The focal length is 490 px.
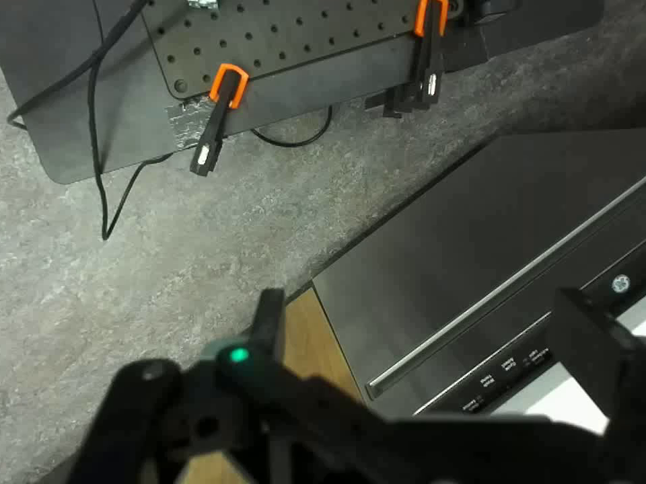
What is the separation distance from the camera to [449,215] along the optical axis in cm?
95.2

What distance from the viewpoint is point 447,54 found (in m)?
0.559

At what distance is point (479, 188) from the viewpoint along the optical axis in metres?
0.966

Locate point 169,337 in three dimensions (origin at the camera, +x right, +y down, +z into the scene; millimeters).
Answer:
(-403, 250, 1290)

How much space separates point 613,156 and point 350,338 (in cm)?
47.9

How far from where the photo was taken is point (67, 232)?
3.943ft

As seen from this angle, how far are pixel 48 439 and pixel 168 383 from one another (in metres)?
1.467

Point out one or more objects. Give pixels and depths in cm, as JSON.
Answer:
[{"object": "floor", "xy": [55, 283], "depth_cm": 122.0}, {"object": "dishwasher", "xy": [480, 242], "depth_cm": 77.8}]

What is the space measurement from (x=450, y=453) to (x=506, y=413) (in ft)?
1.537

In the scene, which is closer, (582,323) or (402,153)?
(582,323)

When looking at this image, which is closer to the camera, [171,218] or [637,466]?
[637,466]

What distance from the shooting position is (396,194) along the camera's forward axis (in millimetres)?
1299

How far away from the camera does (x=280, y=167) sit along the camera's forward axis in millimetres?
1239

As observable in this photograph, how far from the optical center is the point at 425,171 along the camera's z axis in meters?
1.297

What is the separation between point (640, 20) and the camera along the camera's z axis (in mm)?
1287

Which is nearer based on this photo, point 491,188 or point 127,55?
point 127,55

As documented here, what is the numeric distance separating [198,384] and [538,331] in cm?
49.9

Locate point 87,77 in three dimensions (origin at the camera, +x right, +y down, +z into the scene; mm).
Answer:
(-223, -156, 467)
